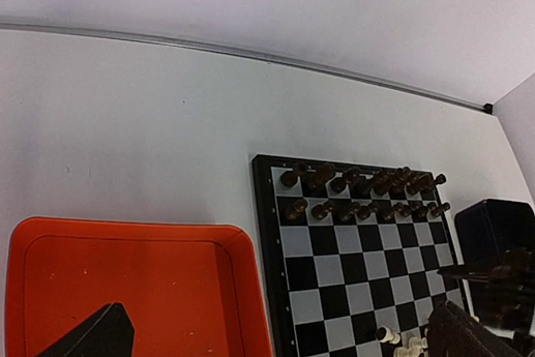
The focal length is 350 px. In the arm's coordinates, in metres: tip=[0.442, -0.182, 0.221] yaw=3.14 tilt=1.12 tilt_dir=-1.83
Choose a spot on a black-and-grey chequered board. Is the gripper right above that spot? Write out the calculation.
Black-and-grey chequered board: at (343, 278)
Where the gripper would land: (159, 345)
Gap right in the image ≈ 0.171 m
Gap up in the image ≈ 0.075 m
Image right, in the arm's axes = (cos(yaw), sin(yaw)) = (cos(3.14), sin(3.14)) = (-1.000, 0.002)
Image up, in the arm's axes = (-sin(yaw), cos(yaw)) = (-0.002, -1.000)
Move = gap right × image right + gap up × image up = 0.171 × (-1.000, 0.002) + 0.075 × (-0.002, -1.000) = (-0.171, -0.075) m
Goal = tip + move = (0.442, -0.182) + (-0.171, -0.075) = (0.271, -0.257) m
Distance to move = √((-0.171)² + (-0.075)²) = 0.187 m
Lined up (within 0.02 m)? 0.187 ≥ 0.02, so no
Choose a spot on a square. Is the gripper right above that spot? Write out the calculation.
Square: at (375, 260)
Where the gripper would land: (159, 345)
Gap right in the image ≈ 0.216 m
Gap up in the image ≈ 0.099 m
Image right, in the arm's axes = (cos(yaw), sin(yaw)) = (cos(3.14), sin(3.14)) = (-1.000, 0.002)
Image up, in the arm's axes = (-sin(yaw), cos(yaw)) = (-0.002, -1.000)
Move = gap right × image right + gap up × image up = 0.216 × (-1.000, 0.002) + 0.099 × (-0.002, -1.000) = (-0.216, -0.099) m
Goal = tip + move = (0.442, -0.182) + (-0.216, -0.099) = (0.226, -0.281) m
Distance to move = √((-0.216)² + (-0.099)²) = 0.238 m
Lined up (within 0.02 m)? 0.238 ≥ 0.02, so no
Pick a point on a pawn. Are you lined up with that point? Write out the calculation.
Pawn: at (294, 208)
Where the gripper would land: (159, 345)
Gap right in the image ≈ 0.108 m
Gap up in the image ≈ 0.137 m
Image right, in the arm's axes = (cos(yaw), sin(yaw)) = (cos(3.14), sin(3.14)) = (-1.000, 0.002)
Image up, in the arm's axes = (-sin(yaw), cos(yaw)) = (-0.002, -1.000)
Move = gap right × image right + gap up × image up = 0.108 × (-1.000, 0.002) + 0.137 × (-0.002, -1.000) = (-0.108, -0.137) m
Goal = tip + move = (0.442, -0.182) + (-0.108, -0.137) = (0.334, -0.319) m
Distance to move = √((-0.108)² + (-0.137)²) = 0.174 m
Lined up (within 0.02 m)? 0.174 ≥ 0.02, so no
